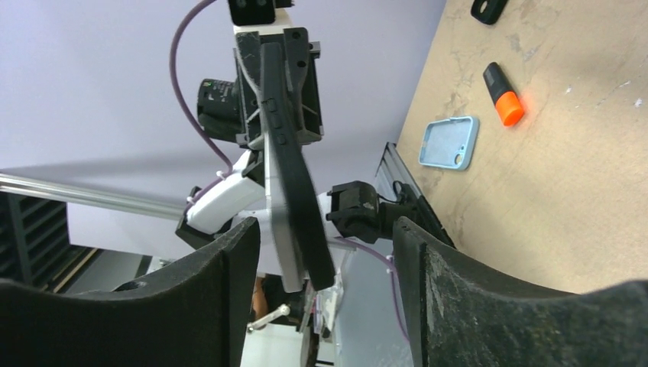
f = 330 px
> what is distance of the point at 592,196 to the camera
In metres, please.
0.268 m from the camera.
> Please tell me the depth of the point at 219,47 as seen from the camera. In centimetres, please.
It's roughly 67.6 cm from the lens.
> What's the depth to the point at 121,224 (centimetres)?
Approximately 106.7 cm.
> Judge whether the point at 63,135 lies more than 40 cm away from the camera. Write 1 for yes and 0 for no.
1
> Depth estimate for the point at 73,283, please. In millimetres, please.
Its depth is about 3178 mm.
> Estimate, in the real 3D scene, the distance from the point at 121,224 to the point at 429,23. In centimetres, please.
Roughly 106.5 cm in a straight line.
